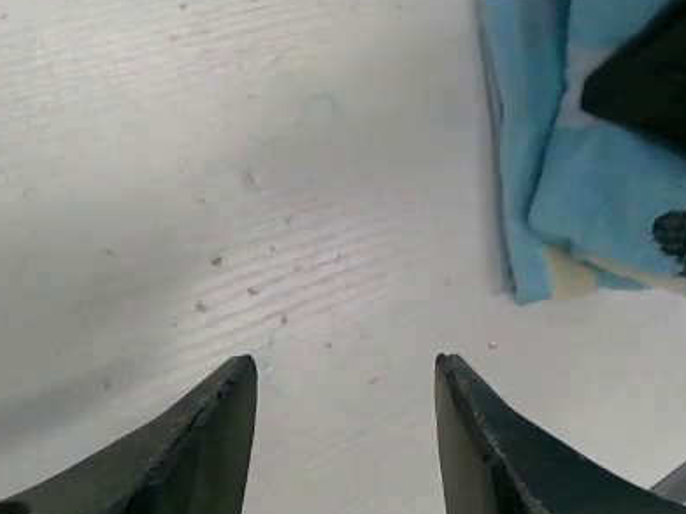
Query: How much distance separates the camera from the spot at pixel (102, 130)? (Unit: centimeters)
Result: approx. 20.7 centimeters
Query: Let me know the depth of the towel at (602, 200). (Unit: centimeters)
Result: approx. 24.9 centimeters
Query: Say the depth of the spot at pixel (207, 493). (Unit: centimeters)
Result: approx. 10.1 centimeters
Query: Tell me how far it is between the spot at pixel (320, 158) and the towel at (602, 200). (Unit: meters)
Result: approx. 0.106 meters
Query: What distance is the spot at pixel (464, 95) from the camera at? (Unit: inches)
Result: approx. 10.5 inches
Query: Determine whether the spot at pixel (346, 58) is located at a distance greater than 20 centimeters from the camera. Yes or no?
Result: yes
